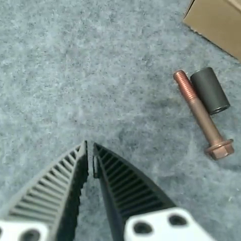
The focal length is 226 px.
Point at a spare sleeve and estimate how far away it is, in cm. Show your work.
Position in the image: (210, 91)
Opposite edges: (199, 70), (219, 111)
Apparent size = √((219 − 199)² + (111 − 70)²) = 46 px
Real size ≈ 3.6 cm
Depth = focal length × real size / apparent size = 226 × 3.6 / 46 = 17.7 cm
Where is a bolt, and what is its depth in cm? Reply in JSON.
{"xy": [201, 118], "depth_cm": 17.1}
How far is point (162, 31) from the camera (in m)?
0.214
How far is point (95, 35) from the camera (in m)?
0.205
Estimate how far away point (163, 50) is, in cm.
20.6
